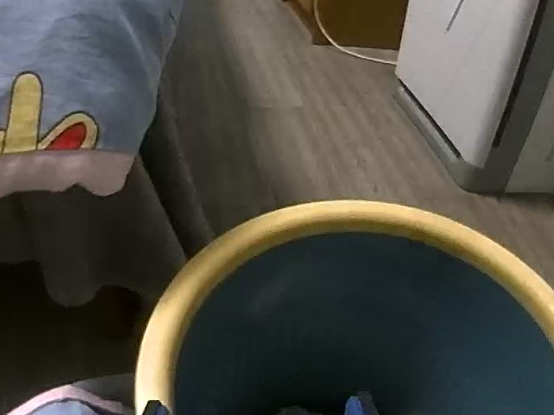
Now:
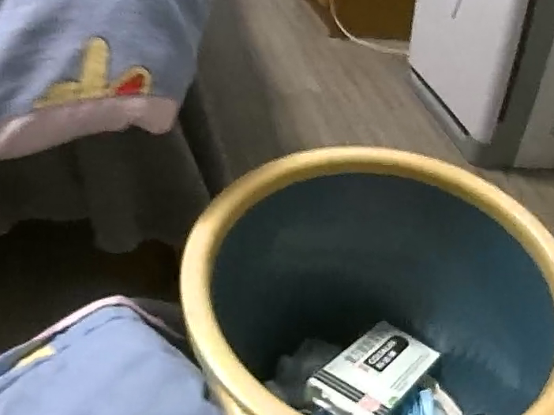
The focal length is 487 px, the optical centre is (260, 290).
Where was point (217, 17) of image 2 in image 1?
[191, 22]
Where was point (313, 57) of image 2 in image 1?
[295, 65]
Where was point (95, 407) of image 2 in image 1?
out of view
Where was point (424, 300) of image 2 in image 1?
[420, 368]
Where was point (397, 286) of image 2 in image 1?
[387, 351]
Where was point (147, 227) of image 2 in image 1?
[105, 272]
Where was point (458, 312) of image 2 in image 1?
[458, 382]
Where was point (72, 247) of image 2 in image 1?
[29, 279]
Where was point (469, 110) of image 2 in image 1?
[462, 131]
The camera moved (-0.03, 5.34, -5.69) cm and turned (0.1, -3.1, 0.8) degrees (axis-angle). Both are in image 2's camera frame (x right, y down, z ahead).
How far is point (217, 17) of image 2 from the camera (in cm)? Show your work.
Match in image 1: (191, 22)
Lens distortion: too large to triangulate
Depth by eye: about 136.7 cm
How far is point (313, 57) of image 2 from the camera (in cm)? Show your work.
Match in image 1: (295, 65)
Lens distortion: too large to triangulate
Depth by eye: about 114.0 cm
